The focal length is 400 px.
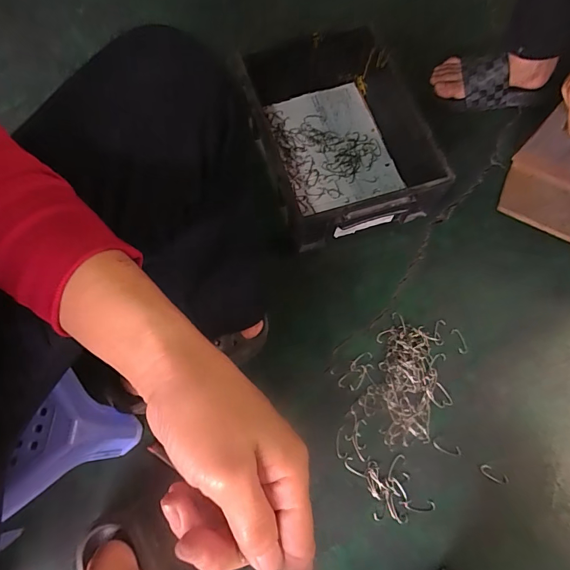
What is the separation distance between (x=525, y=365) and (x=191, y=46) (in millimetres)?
634

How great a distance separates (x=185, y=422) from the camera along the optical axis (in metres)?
0.171

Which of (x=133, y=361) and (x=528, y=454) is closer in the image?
(x=133, y=361)

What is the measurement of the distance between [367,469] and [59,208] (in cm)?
52.3

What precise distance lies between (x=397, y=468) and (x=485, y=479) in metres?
0.130

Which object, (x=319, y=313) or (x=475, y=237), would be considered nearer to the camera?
(x=319, y=313)

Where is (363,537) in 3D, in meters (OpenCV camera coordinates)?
(0.106, 0.341, 0.539)

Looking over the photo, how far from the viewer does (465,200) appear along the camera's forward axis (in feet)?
2.400

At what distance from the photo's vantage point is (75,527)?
1.750ft

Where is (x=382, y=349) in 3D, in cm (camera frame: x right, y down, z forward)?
(15.1, 10.0, 62.8)

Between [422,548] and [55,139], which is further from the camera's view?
[422,548]

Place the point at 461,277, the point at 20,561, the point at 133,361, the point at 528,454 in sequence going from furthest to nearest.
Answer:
the point at 461,277 → the point at 528,454 → the point at 20,561 → the point at 133,361

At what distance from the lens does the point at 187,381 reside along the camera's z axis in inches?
6.95

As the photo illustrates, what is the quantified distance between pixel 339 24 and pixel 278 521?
72.8 centimetres

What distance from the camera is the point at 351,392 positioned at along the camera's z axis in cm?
60.7

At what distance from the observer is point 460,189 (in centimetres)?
74.5

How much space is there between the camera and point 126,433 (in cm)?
53.7

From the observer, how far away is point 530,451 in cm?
59.0

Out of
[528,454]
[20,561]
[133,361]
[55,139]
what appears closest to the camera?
[133,361]

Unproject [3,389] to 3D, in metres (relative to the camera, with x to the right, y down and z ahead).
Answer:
(-0.247, 0.092, 0.351)

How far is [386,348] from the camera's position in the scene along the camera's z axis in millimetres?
627

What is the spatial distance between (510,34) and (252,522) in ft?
3.001

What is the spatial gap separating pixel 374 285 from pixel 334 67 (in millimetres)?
406
